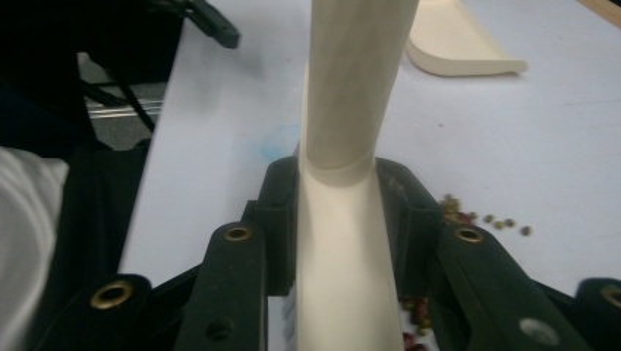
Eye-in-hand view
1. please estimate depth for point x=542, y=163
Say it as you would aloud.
Nine inches.
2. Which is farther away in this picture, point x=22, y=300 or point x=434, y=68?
Point x=434, y=68.
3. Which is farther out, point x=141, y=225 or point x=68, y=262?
Point x=68, y=262.
